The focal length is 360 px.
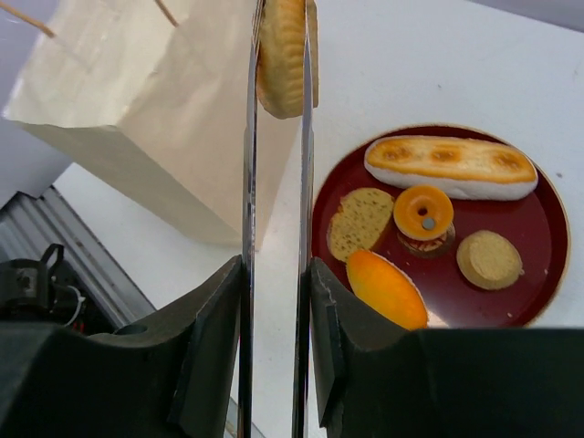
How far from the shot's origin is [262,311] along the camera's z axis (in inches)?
19.29

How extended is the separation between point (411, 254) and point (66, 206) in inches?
24.95

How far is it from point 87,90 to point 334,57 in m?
0.454

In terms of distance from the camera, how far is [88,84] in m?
0.277

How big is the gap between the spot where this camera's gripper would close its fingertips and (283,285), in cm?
35.2

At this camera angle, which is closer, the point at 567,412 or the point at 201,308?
the point at 567,412

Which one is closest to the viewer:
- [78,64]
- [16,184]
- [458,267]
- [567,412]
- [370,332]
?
[567,412]

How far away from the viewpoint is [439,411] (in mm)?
30

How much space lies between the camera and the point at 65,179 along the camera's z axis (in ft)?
2.318

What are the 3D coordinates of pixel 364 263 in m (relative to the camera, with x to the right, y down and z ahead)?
(0.084, 0.045, 0.415)

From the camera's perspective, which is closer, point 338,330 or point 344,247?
point 338,330

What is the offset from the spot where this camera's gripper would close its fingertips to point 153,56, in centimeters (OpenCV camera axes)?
(-9.8, -14.3, 11.6)

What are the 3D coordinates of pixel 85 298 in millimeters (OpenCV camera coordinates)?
(-330, 119, 564)

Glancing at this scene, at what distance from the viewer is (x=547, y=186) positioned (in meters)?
0.418

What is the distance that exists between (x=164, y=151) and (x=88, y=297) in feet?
1.348

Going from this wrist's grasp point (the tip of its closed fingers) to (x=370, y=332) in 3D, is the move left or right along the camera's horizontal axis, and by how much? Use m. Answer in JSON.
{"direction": "right", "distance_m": 0.022}

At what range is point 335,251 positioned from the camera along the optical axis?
46.2 centimetres

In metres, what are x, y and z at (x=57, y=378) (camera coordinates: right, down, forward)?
(-0.024, 0.016, 0.036)

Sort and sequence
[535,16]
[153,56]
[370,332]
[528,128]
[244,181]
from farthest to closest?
1. [535,16]
2. [528,128]
3. [244,181]
4. [153,56]
5. [370,332]

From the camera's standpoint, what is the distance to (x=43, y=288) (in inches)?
18.90

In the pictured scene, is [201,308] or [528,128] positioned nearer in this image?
[201,308]

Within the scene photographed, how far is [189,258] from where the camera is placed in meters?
0.554

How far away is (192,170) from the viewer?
327 millimetres

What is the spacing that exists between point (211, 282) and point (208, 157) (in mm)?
255

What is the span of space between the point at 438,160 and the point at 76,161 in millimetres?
401

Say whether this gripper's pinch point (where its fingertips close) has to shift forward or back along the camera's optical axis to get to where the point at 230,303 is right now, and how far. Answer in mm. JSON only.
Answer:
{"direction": "back", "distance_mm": 38}

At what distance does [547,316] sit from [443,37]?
0.439 metres
